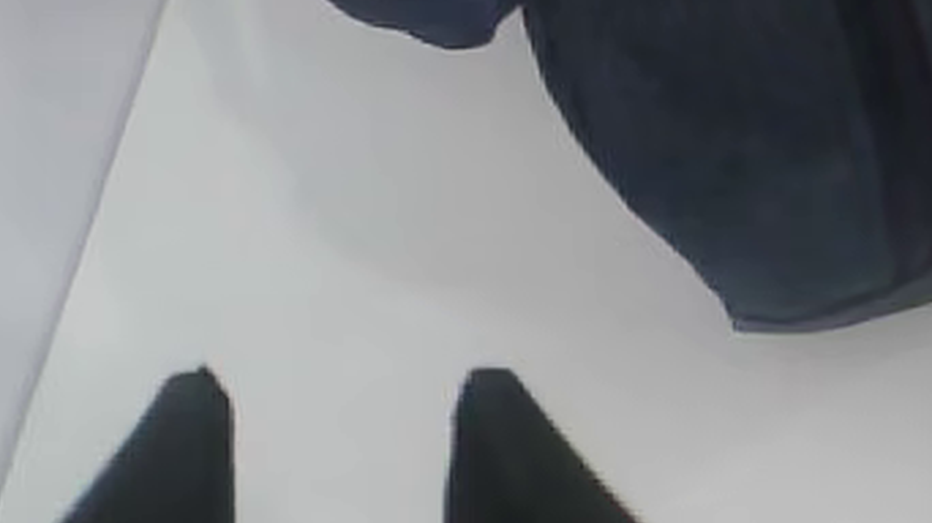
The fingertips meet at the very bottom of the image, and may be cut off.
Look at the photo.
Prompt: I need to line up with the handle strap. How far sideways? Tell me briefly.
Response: About 2.8cm to the right, I think.

